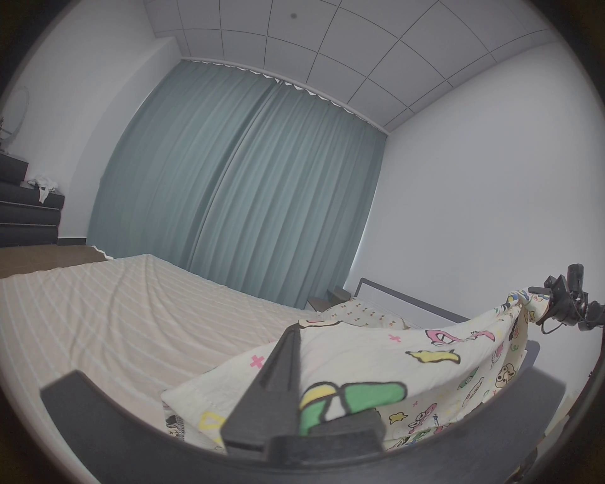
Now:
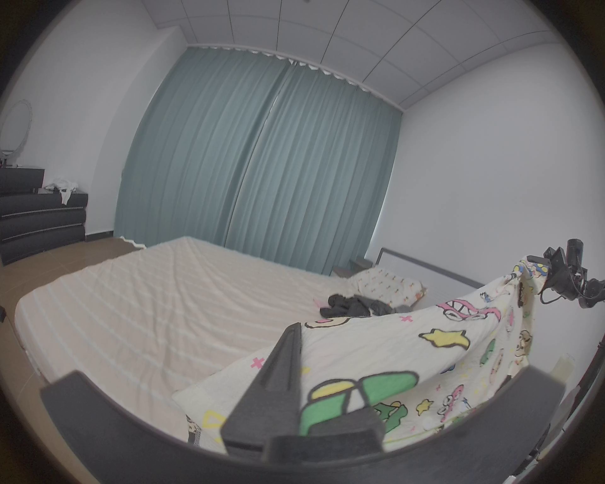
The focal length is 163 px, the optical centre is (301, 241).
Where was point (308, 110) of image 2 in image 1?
[289, 130]
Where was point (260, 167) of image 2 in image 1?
[233, 185]
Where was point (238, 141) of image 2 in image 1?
[213, 157]
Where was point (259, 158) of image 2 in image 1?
[233, 176]
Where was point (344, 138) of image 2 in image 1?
[325, 159]
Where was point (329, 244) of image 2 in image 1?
[304, 272]
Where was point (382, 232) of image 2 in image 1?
[362, 261]
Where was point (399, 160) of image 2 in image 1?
[383, 183]
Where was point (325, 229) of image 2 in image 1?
[299, 255]
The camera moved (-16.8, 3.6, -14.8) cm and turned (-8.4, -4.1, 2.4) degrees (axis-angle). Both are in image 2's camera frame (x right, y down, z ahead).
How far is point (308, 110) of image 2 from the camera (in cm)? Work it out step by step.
Same point in image 1: (289, 130)
Lens distortion: too large to triangulate
Estimated depth ≈ 160.2 cm
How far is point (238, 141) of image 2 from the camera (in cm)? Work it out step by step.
Same point in image 1: (213, 157)
Lens distortion: too large to triangulate
Estimated depth ≈ 152.9 cm
